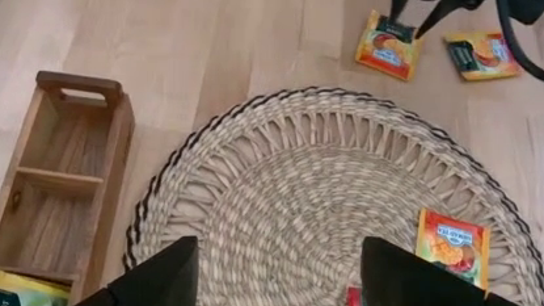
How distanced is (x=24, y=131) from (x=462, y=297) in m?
0.347

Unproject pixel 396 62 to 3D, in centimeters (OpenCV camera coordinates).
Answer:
(13.3, -9.7, 47.9)

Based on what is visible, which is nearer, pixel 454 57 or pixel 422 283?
pixel 422 283

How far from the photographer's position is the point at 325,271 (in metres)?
0.363

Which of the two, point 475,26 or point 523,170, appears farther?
point 475,26

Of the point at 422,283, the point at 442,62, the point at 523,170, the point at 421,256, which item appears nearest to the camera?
the point at 422,283

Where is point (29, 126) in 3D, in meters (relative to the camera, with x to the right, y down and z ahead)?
(-0.197, -0.022, 0.330)

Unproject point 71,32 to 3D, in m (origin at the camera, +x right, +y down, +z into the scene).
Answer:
(-0.210, -0.126, 0.435)

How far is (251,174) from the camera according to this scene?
0.393 metres

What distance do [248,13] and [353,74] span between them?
13.4cm

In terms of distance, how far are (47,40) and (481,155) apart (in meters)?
0.458

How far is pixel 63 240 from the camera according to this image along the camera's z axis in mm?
334

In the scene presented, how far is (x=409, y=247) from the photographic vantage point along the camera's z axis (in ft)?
1.265

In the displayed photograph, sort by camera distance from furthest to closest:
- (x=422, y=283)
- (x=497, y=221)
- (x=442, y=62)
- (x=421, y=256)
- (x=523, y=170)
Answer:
(x=442, y=62)
(x=523, y=170)
(x=497, y=221)
(x=421, y=256)
(x=422, y=283)

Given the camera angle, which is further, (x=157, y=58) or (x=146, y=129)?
(x=157, y=58)

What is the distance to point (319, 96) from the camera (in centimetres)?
44.4

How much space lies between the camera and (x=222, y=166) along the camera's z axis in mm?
392

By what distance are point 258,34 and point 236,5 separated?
4.6cm

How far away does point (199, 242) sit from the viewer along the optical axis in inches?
14.03

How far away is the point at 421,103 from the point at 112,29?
33.5 centimetres

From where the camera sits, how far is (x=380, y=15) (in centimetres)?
51.0

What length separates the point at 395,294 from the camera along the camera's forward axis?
3.21 inches

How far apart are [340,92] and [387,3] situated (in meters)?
0.149
